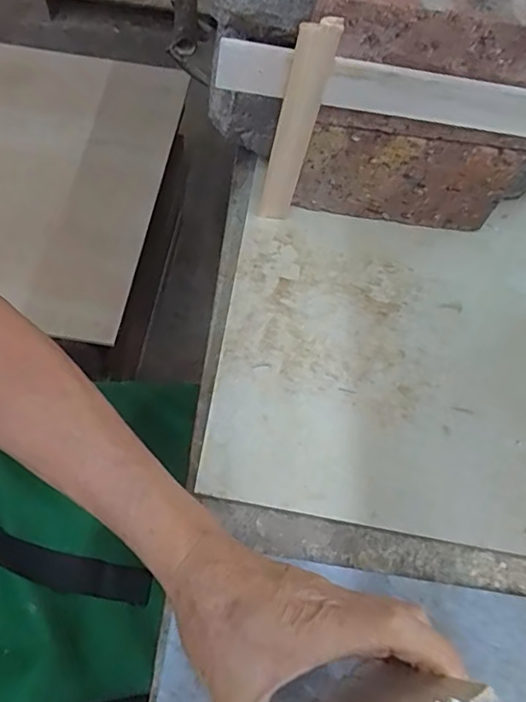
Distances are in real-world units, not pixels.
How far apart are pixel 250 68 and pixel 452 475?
32.9cm

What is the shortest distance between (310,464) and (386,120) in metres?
0.271

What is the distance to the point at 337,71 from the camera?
37.1cm

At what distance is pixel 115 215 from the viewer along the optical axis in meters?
0.792

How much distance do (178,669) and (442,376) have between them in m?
0.284

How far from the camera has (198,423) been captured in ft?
1.334

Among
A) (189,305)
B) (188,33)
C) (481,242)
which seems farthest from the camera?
(189,305)

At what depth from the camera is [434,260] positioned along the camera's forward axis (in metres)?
0.506

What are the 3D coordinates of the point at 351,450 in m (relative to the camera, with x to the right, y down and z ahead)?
(0.064, 0.072, 0.407)

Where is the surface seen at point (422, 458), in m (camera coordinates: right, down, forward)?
(0.117, 0.078, 0.411)

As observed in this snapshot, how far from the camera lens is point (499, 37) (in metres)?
0.350

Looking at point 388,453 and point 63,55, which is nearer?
point 388,453

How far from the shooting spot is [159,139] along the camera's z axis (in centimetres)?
91.5

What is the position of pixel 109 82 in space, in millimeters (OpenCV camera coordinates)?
(-287, -503, 949)

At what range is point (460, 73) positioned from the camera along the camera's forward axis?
14.96 inches

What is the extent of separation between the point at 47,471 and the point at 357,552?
0.700 ft

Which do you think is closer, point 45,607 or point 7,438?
point 7,438

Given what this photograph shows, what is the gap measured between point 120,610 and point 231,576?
0.613ft

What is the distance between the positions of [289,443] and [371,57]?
283 mm

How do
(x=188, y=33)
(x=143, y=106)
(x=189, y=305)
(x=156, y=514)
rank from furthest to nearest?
(x=189, y=305) > (x=143, y=106) > (x=188, y=33) > (x=156, y=514)

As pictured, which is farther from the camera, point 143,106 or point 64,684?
point 143,106

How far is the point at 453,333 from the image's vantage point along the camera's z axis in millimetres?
474

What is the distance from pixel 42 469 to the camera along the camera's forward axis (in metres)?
0.320
